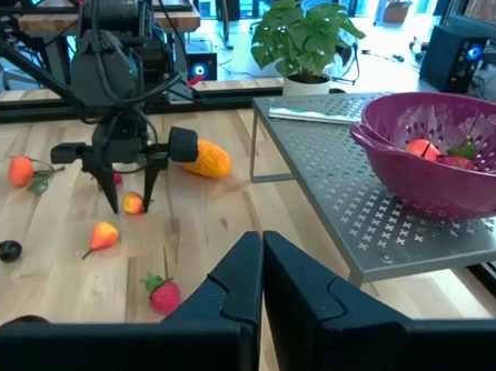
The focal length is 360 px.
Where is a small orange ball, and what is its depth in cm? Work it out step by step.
Pixel: (21, 164)
Endpoints: (21, 156), (21, 186)
Apparent span = 186 - 156 = 30 px
Physical span: about 4.6 cm
Distance from the camera = focal length * physical span / apparent span = 360 * 4.6 / 30 = 55.2 cm
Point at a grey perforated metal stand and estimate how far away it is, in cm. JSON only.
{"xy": [395, 244], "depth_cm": 27.4}
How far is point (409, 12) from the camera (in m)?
4.725
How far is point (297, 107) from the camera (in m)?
0.464
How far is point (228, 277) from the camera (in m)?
0.074
